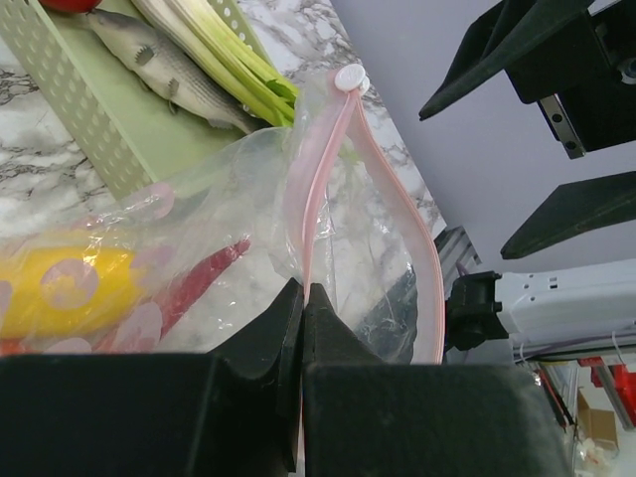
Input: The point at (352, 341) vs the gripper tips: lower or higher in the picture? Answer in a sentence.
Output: In the picture, the point at (352, 341) appears lower than the gripper tips.
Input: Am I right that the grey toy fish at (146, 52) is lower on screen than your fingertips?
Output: No.
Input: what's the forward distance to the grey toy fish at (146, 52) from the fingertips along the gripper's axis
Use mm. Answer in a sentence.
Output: Counting only the direction the gripper points, the grey toy fish at (146, 52) is ahead of the jaw tips by 295 mm.
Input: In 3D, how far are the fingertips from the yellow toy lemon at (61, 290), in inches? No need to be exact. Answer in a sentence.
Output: The yellow toy lemon at (61, 290) is located 7 in from the end effector's fingertips.
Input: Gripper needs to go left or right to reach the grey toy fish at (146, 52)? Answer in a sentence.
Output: Relative to the end effector, the grey toy fish at (146, 52) falls on the left.
